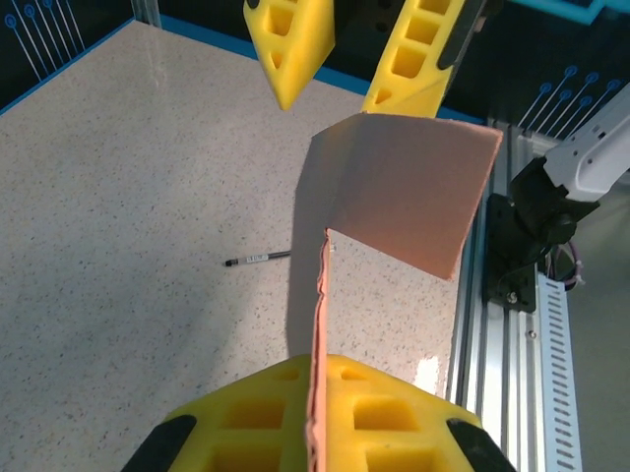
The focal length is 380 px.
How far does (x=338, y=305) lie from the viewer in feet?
1.532

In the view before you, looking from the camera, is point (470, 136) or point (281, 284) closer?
point (470, 136)

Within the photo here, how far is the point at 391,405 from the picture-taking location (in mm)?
69

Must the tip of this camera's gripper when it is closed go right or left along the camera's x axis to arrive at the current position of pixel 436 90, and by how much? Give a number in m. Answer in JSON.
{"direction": "right", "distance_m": 0.043}

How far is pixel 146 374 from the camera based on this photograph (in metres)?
0.390

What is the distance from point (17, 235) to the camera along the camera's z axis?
0.455 m

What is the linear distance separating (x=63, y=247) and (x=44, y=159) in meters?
0.156

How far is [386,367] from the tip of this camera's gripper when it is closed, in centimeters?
36.6

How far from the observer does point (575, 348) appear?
482 mm

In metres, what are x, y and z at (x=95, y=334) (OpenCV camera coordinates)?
(-0.233, 0.106, 0.405)

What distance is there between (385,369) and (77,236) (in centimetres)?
40.2

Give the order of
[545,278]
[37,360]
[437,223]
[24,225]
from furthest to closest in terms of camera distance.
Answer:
[545,278] → [24,225] → [37,360] → [437,223]

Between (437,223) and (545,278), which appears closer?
(437,223)

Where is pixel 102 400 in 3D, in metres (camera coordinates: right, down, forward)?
(-0.207, 0.162, 0.370)

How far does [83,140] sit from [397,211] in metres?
0.600

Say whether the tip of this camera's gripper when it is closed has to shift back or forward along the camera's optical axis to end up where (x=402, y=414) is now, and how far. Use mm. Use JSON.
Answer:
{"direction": "back", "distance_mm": 25}

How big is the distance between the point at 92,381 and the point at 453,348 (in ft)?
1.298

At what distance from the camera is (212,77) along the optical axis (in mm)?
690

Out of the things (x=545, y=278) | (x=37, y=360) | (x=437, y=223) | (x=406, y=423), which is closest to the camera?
(x=406, y=423)

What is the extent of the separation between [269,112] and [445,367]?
48.1 cm

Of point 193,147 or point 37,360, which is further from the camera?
point 193,147

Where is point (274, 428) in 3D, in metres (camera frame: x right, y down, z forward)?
(-0.008, 0.036, 0.070)

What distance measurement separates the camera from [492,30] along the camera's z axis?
627 millimetres

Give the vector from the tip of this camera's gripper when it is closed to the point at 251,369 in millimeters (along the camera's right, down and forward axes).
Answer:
(-69, 109, 316)

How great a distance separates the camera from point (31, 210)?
47.7cm

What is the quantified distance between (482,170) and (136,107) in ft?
2.142

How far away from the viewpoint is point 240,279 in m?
0.468
